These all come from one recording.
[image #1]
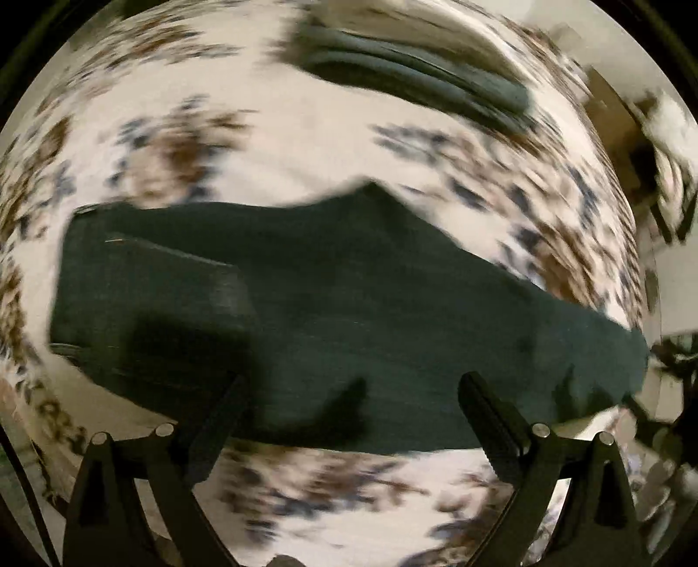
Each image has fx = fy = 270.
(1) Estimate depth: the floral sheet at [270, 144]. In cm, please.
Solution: It's roughly 23.1 cm from the lens.
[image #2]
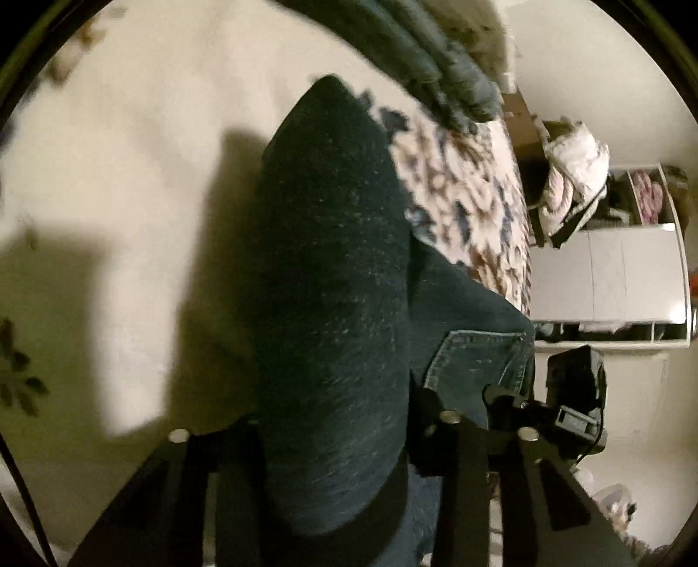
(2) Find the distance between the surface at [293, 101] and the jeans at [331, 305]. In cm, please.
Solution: Close to 11.6 cm.
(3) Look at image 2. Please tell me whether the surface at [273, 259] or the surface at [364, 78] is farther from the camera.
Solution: The surface at [364, 78], by depth.
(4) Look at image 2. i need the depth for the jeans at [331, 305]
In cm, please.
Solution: Depth: 6.6 cm.
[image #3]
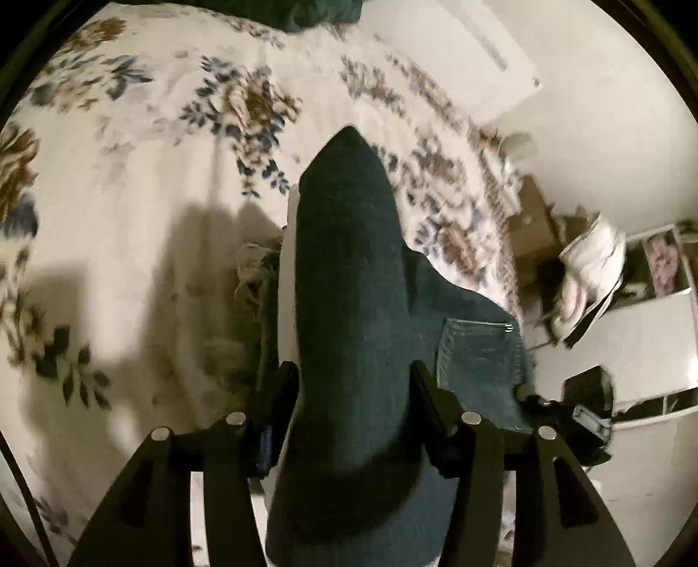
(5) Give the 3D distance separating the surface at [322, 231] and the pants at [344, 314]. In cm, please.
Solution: Roughly 3.7 cm.
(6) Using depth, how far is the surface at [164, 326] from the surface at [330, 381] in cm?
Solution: Around 16.2 cm, point to point.
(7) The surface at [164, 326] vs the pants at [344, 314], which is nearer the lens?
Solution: The pants at [344, 314] are closest.
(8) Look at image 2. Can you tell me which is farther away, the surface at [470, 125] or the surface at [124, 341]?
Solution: The surface at [470, 125] is the farther one.
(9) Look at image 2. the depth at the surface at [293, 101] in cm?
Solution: The depth is 11.1 cm.
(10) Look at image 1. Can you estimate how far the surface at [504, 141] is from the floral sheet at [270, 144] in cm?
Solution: Looks like 32.6 cm.
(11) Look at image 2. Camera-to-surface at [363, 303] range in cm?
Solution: Somewhere near 6.8 cm.
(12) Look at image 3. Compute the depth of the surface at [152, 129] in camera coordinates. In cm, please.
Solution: That's 17.7 cm.
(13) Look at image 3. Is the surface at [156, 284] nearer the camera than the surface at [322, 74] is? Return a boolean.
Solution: true
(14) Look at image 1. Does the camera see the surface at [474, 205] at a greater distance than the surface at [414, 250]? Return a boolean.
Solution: true
